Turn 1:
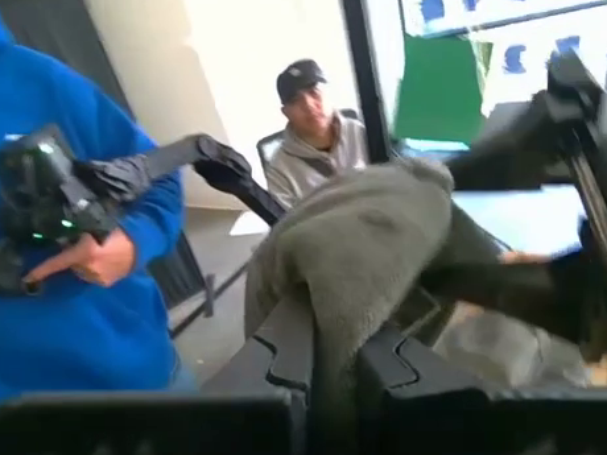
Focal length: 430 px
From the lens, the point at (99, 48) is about 1.86 metres away.
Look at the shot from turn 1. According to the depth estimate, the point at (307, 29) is 2.45 metres from the camera.
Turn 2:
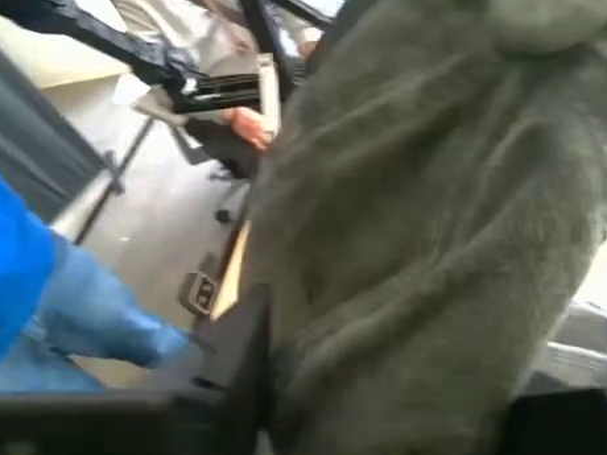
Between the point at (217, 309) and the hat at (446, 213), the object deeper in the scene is the point at (217, 309).
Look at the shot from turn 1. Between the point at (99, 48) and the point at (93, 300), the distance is 1.63 metres.
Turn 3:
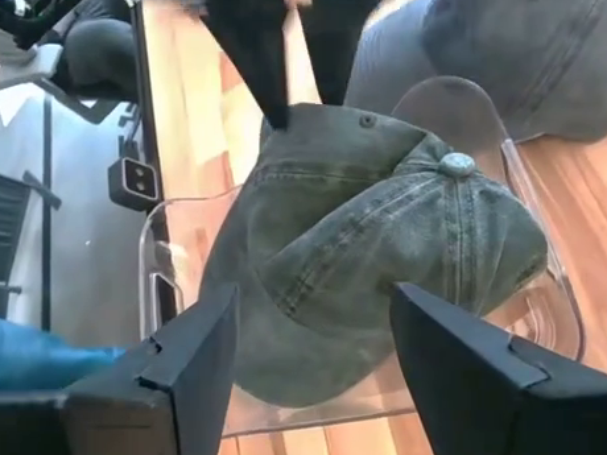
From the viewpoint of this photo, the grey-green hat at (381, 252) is 0.21 metres away.
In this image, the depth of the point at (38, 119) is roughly 2.41 metres.
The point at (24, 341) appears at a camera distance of 0.81 metres.
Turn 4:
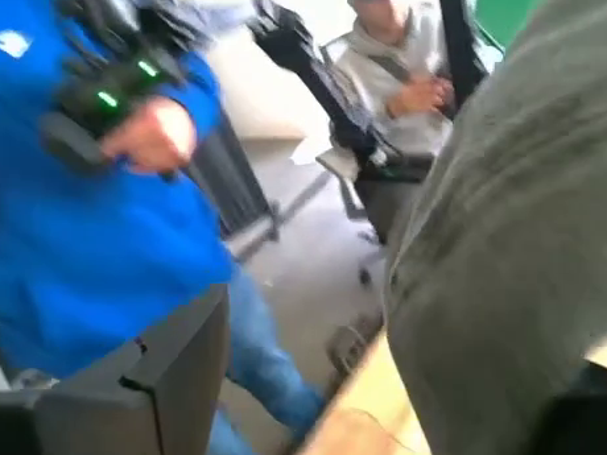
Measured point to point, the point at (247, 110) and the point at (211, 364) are 3.71 metres apart.
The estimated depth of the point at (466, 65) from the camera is 0.68 metres.
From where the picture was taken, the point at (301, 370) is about 1.68 metres away.
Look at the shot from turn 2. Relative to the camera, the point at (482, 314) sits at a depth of 0.07 metres.
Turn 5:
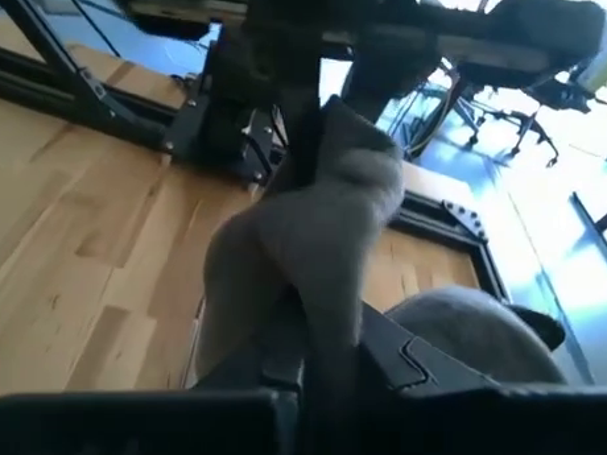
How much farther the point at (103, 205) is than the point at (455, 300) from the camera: 0.18 metres.
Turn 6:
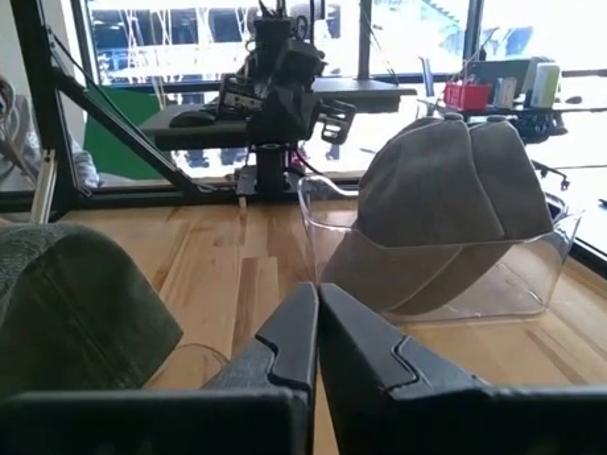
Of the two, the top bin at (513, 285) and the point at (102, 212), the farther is the point at (102, 212).
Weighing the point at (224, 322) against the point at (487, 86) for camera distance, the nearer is the point at (224, 322).
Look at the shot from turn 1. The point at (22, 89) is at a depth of 0.60 metres.
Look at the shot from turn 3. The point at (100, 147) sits 2.01 metres from the camera.
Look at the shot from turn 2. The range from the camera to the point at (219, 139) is 1.34 metres.
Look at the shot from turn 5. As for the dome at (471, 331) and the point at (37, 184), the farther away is the point at (37, 184).
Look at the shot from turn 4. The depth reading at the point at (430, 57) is 1.50 metres.
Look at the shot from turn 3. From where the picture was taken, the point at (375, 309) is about 0.22 metres away.
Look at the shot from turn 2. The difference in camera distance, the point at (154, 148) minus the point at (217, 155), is 0.99 metres.
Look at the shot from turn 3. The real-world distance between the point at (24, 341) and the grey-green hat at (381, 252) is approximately 0.88 metres.
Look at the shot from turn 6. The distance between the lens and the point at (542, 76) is 2.78 metres.
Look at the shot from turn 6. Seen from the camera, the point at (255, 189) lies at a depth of 0.75 metres.
